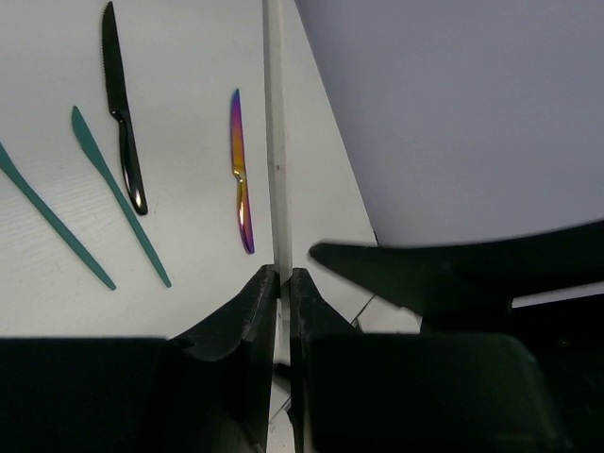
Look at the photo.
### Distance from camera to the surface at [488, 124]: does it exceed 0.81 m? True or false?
false

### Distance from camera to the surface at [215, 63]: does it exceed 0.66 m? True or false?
false

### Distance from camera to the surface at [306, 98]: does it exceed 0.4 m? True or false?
true

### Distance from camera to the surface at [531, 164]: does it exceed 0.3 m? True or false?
true

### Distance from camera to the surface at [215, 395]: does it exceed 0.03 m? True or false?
true

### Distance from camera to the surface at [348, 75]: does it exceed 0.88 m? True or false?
false

